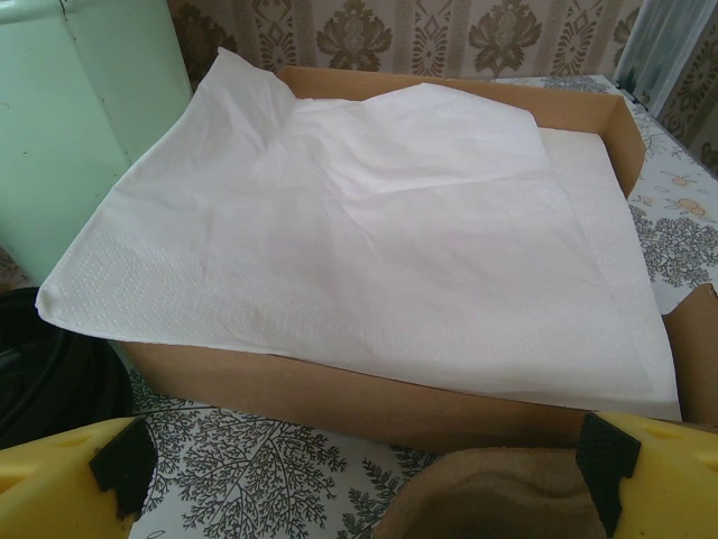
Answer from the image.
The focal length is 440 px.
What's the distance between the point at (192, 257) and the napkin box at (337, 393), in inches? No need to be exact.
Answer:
3 in
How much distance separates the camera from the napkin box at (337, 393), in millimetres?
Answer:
150 mm
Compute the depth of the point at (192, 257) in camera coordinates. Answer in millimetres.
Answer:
156 mm
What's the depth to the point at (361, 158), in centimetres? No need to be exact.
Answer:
24 cm
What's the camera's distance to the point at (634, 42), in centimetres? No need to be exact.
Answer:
42 cm
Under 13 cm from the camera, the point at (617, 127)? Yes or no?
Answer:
No
